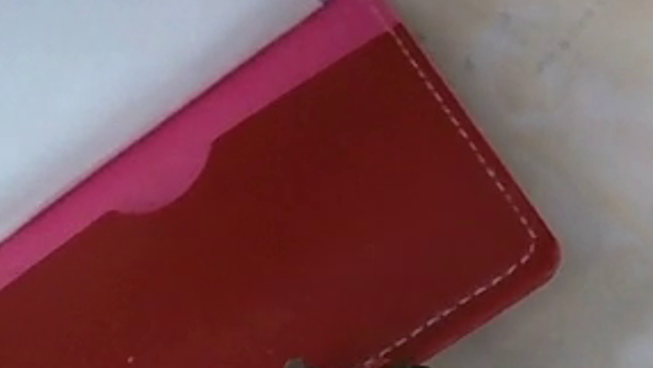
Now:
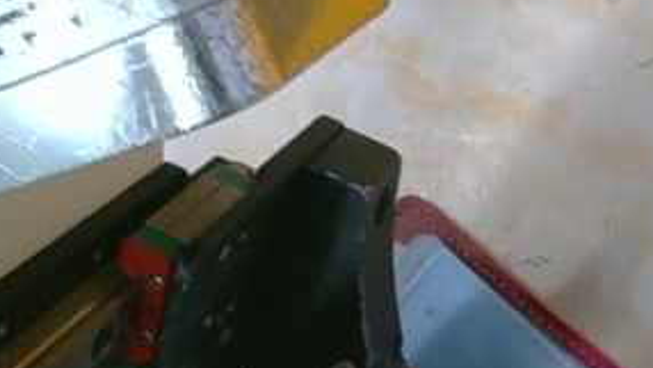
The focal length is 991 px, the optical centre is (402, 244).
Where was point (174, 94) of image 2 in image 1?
moved
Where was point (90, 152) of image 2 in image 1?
moved
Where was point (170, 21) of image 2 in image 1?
out of view
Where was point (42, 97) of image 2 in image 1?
out of view
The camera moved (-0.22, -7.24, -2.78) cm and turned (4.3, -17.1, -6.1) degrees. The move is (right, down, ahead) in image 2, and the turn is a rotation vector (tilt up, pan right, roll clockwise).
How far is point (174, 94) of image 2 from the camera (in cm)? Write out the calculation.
Same point in image 1: it moved, so can't triangulate
Depth by eye: about 9.0 cm
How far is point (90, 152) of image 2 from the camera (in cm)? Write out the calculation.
Same point in image 1: it moved, so can't triangulate
Depth by eye: about 9.5 cm
